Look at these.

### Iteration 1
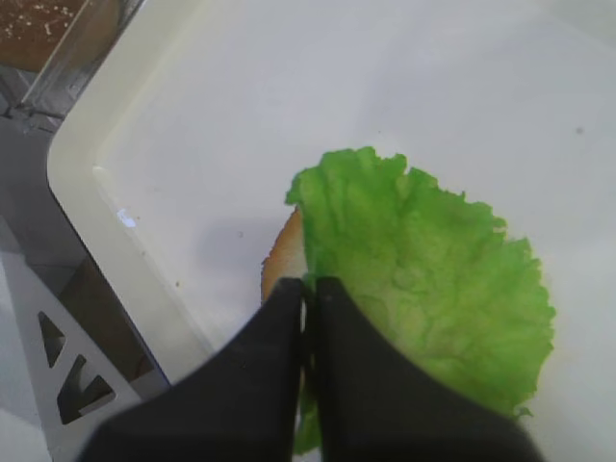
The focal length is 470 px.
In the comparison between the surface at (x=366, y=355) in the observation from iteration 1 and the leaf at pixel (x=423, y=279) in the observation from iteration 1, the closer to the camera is the surface at (x=366, y=355) in the observation from iteration 1.
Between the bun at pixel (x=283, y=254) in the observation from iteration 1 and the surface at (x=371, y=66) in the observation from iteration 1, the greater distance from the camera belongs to the surface at (x=371, y=66) in the observation from iteration 1.

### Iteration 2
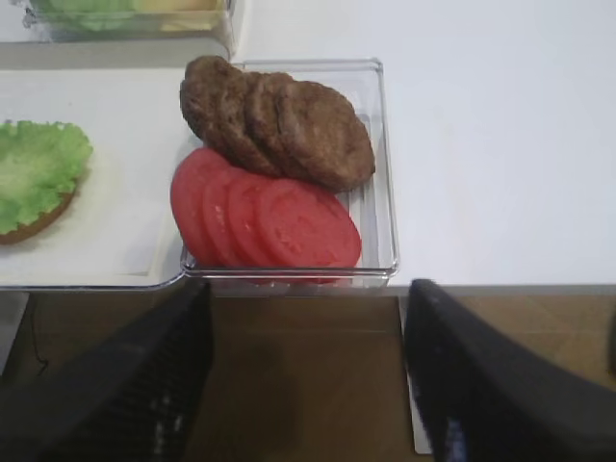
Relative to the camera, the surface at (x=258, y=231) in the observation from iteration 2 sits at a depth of 298 millimetres.
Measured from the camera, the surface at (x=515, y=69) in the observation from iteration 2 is 443 millimetres away.
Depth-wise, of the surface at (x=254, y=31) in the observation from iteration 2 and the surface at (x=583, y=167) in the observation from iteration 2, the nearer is the surface at (x=583, y=167) in the observation from iteration 2.
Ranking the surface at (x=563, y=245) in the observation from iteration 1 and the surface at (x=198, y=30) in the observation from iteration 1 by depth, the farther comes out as the surface at (x=198, y=30) in the observation from iteration 1.
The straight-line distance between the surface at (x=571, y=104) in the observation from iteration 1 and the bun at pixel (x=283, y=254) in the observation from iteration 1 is 124 millimetres.
